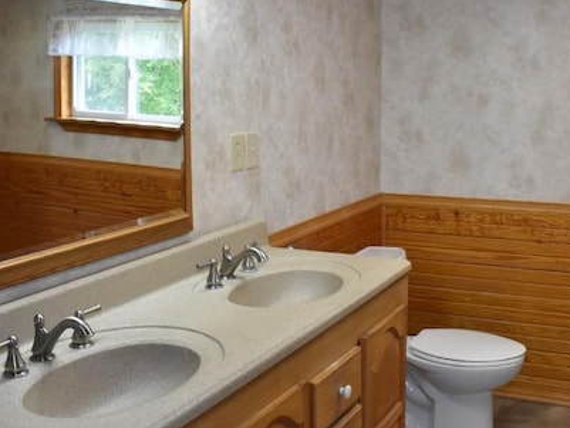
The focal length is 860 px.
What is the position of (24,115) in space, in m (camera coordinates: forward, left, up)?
(1.91, 0.56, 0.21)

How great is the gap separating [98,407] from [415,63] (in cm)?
242

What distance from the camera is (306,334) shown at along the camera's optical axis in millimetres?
1921

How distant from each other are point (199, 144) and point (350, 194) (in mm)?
1163

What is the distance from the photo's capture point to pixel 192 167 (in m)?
2.51

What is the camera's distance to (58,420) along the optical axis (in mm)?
1471

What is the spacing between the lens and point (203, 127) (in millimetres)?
2556

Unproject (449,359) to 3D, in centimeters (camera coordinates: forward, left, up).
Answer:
(308, -60, -53)

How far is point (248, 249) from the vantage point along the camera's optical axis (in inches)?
98.5

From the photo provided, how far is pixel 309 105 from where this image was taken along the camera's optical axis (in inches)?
125

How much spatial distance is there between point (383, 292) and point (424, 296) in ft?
4.91

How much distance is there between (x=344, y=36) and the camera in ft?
11.2

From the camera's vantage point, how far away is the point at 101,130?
214 centimetres

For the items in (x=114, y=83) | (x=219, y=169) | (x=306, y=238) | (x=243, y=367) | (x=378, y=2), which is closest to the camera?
(x=243, y=367)

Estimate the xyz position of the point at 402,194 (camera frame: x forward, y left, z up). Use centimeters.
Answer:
(387, -54, 9)

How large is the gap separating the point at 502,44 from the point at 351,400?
1958 mm

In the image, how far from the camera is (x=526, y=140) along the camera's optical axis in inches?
142

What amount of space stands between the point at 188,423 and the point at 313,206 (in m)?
1.79

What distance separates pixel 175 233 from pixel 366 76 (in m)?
1.54

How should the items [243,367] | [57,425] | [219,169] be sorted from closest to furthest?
[57,425]
[243,367]
[219,169]

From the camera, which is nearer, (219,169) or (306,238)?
(219,169)

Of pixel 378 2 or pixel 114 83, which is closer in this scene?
pixel 114 83

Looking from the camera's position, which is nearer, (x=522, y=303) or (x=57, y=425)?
(x=57, y=425)
